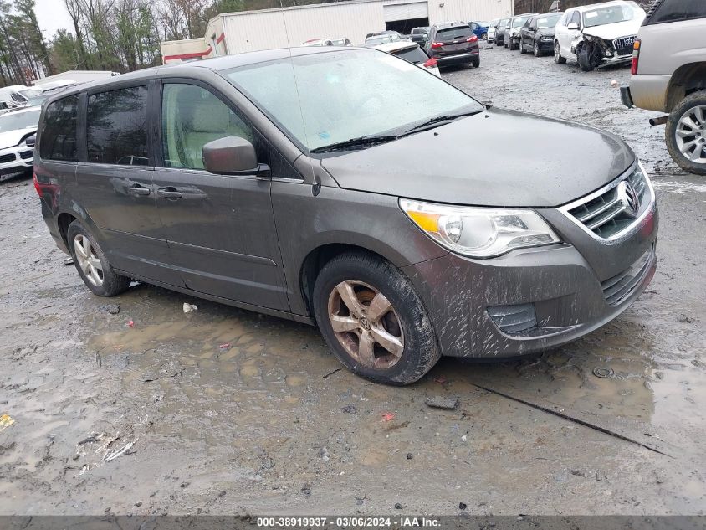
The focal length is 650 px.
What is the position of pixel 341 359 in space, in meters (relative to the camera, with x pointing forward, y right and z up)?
(3.69, -0.06, -0.54)

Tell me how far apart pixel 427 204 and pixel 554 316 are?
30.9 inches

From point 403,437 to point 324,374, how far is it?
2.72 ft

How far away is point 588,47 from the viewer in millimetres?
16426

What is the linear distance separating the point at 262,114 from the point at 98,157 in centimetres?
190

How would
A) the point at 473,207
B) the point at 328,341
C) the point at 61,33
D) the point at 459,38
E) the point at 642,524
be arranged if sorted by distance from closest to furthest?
the point at 642,524, the point at 473,207, the point at 328,341, the point at 459,38, the point at 61,33

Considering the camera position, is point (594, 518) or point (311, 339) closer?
point (594, 518)

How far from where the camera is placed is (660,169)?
7131mm

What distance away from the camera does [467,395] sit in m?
3.38

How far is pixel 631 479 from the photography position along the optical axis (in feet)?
8.59

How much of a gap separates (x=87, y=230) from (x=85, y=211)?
21 cm

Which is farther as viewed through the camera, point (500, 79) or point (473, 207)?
point (500, 79)

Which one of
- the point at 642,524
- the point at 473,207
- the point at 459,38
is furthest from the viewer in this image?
the point at 459,38

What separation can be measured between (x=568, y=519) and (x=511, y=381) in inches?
40.7

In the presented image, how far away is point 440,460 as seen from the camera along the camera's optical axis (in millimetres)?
2922

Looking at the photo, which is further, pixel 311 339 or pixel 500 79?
pixel 500 79

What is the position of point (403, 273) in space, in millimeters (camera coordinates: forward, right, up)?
(3139, 245, -40)

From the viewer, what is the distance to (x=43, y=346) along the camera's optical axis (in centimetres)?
494

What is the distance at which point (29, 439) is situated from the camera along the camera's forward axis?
11.9 ft

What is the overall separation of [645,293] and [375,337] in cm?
195

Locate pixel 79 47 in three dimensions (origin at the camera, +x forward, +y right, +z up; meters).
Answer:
(67.86, -28.64, 22.73)

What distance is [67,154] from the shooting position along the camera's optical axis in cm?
528

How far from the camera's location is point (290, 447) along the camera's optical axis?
10.4 feet
